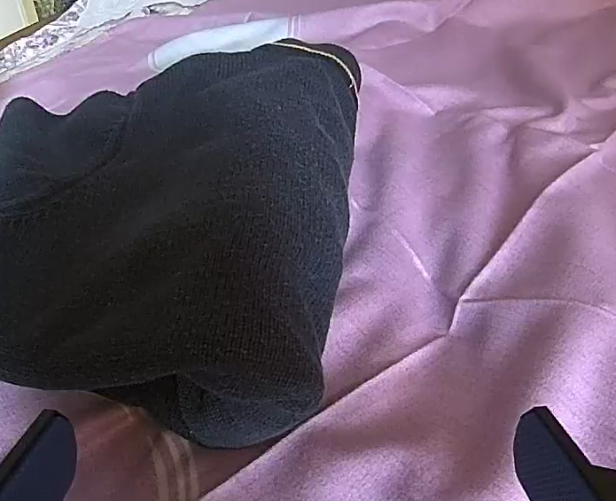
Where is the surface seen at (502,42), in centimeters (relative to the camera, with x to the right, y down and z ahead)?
(17.3, -18.4, 43.8)

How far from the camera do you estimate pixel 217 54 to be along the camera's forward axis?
0.28 metres

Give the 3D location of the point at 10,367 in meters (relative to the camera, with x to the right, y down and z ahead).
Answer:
(-0.087, 0.034, 0.141)

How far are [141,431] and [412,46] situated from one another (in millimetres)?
385

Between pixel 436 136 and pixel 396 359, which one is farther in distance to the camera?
pixel 436 136

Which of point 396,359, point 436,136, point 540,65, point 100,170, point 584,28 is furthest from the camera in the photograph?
point 584,28

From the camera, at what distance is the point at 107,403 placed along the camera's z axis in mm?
194

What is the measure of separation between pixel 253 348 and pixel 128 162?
0.369 ft

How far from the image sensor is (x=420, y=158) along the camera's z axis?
11.81 inches

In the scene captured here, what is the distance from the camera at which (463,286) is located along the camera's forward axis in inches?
8.49

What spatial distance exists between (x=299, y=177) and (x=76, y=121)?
0.14 meters

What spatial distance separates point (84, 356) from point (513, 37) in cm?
45.0

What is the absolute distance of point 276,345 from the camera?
14.5 cm

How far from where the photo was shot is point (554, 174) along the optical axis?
0.26 meters

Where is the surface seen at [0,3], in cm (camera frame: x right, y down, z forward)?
(-94.8, -76.8, 137.8)

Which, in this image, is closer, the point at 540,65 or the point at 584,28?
the point at 540,65

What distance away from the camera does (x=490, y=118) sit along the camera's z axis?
32.7 centimetres

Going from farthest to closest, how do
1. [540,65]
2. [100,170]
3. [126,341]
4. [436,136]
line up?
[540,65], [436,136], [100,170], [126,341]

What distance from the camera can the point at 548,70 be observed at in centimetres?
37.3

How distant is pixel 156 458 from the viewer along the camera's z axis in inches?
6.76

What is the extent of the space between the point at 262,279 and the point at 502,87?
28.8cm

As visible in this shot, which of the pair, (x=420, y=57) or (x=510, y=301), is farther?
(x=420, y=57)
